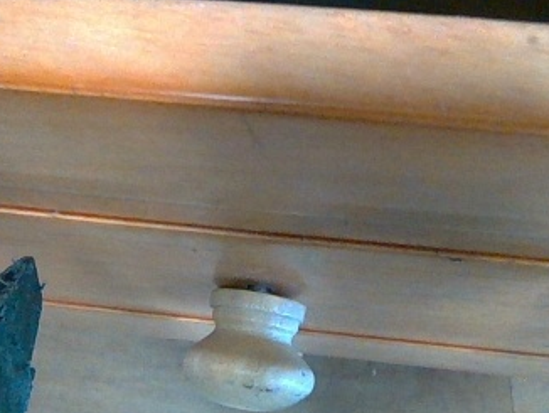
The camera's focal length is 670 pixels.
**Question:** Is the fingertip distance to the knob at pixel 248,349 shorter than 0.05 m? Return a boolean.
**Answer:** true

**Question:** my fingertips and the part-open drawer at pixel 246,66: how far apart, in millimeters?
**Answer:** Around 43 mm to the part-open drawer at pixel 246,66.

